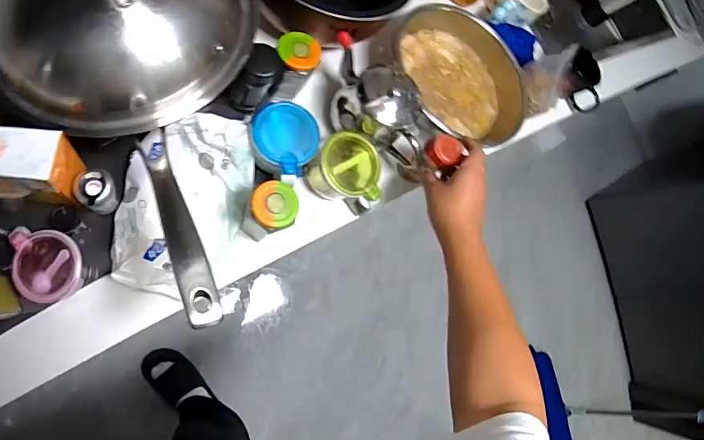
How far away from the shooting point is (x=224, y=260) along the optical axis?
0.637 m

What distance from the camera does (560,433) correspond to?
1.569 metres

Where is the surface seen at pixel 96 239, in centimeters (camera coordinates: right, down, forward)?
(-33.4, 1.7, 59.3)

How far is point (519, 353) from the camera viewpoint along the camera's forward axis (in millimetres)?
456

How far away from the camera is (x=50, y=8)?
1.355 ft

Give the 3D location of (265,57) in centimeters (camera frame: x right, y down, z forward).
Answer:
(-9.2, -20.0, 57.9)

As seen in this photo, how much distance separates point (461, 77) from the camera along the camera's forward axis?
0.790m

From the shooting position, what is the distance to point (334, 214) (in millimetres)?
730

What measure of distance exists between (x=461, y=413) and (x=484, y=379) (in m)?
0.039

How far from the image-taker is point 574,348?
5.769 feet

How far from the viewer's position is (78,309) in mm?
567

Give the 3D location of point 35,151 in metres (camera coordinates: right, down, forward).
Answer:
(-0.305, -0.085, 0.422)

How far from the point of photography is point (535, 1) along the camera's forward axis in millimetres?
833
